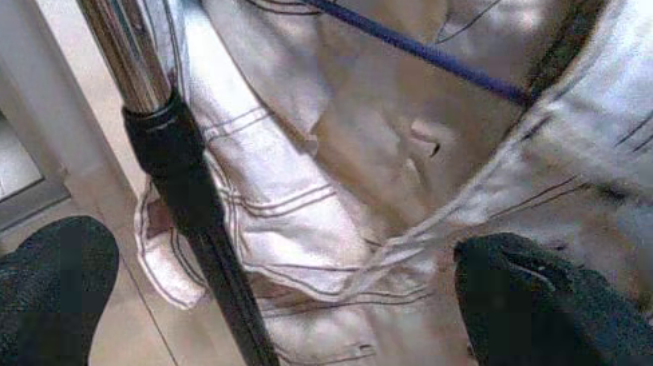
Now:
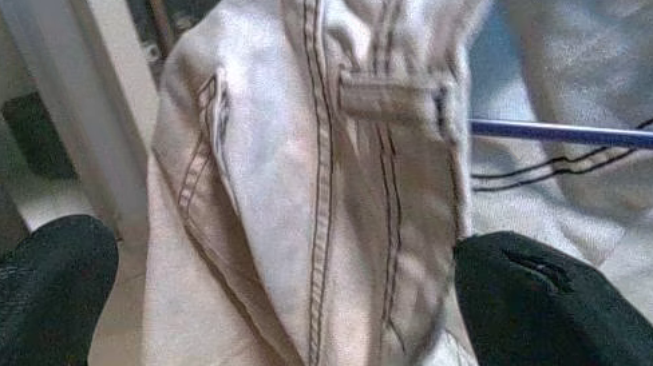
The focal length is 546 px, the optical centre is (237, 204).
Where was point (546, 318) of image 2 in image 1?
on the gripper
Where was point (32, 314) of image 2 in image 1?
on the gripper
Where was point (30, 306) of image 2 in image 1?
on the gripper
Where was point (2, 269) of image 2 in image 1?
on the gripper
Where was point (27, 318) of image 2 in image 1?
on the gripper
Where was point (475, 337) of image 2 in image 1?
on the gripper
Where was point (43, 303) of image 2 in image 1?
on the gripper
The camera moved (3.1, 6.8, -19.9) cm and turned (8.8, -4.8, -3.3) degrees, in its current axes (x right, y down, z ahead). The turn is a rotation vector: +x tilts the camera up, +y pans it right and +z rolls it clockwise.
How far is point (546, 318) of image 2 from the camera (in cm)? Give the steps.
Match in image 1: it moves with the camera, so can't triangulate
Depth by eye ≈ 7.5 cm
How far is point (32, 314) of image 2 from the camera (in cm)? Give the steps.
Match in image 1: it moves with the camera, so can't triangulate
Depth by eye ≈ 6.8 cm
